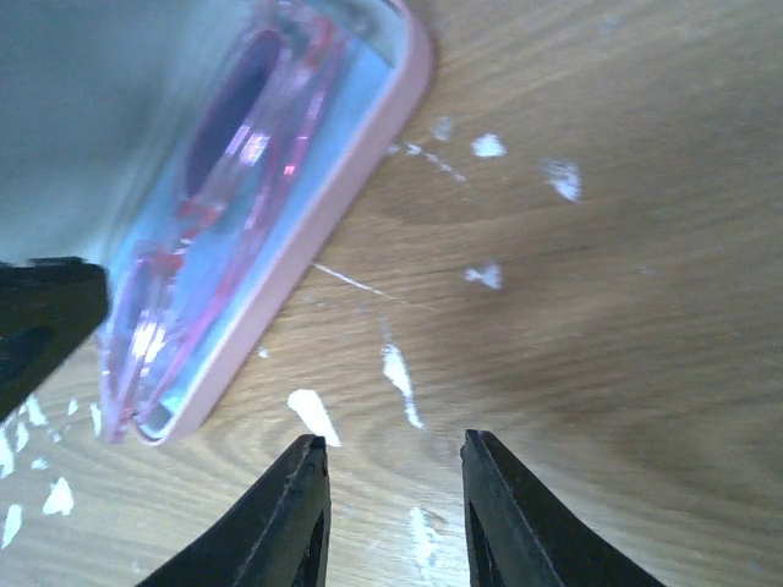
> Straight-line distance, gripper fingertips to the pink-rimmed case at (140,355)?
Distance is 122 mm.
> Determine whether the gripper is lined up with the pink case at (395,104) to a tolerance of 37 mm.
no
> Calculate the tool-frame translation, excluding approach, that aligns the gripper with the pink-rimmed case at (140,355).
You'd move 93 mm left and 25 mm down.
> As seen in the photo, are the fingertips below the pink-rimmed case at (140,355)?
Yes.
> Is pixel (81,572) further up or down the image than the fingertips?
Pixel (81,572) is further down in the image.
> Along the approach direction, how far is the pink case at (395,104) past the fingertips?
57 mm or so.
